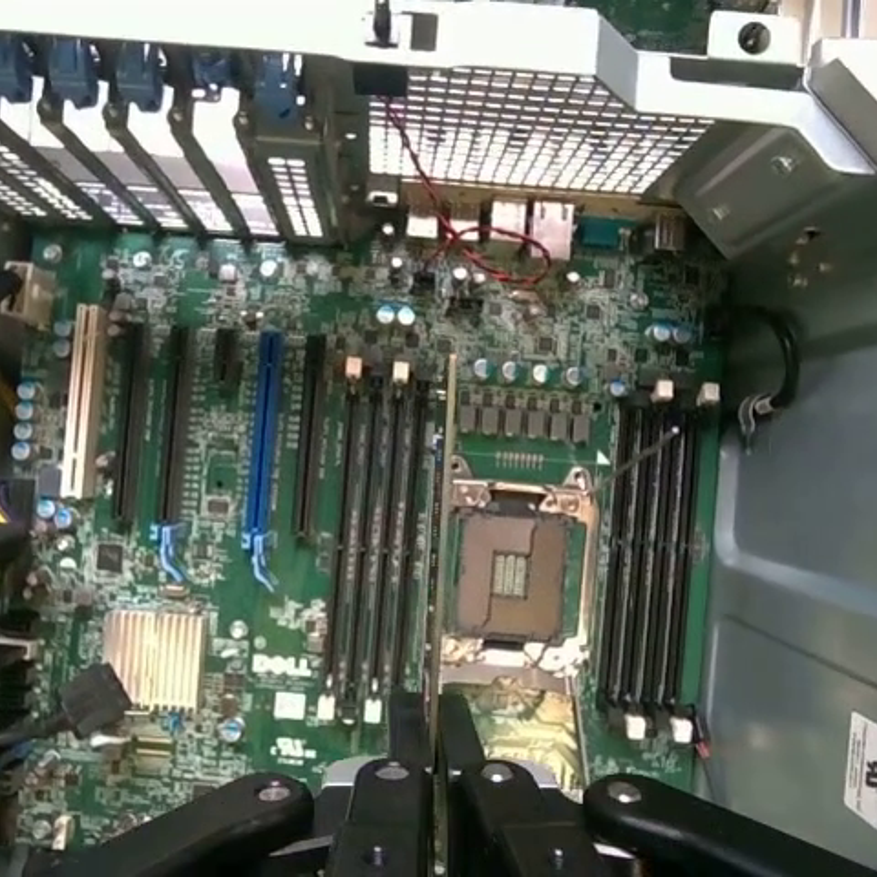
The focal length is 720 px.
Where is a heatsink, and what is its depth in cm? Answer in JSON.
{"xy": [156, 649], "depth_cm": 32.0}
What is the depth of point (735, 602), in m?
0.307
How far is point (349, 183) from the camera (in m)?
0.304
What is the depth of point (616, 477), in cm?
32.7
